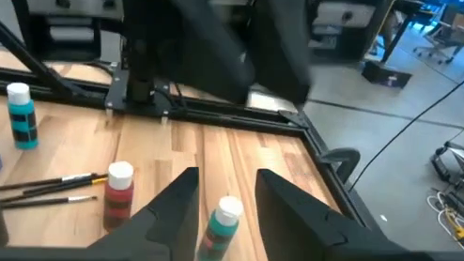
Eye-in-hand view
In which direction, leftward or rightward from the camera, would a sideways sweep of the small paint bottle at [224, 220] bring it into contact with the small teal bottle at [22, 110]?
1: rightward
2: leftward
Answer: 2
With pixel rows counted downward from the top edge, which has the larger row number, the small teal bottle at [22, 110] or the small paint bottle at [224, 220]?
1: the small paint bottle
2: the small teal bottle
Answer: 1
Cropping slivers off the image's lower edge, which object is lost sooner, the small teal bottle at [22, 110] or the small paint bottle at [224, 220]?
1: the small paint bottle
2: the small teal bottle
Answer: 1
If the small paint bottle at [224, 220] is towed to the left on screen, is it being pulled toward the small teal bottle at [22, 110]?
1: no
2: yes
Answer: 2
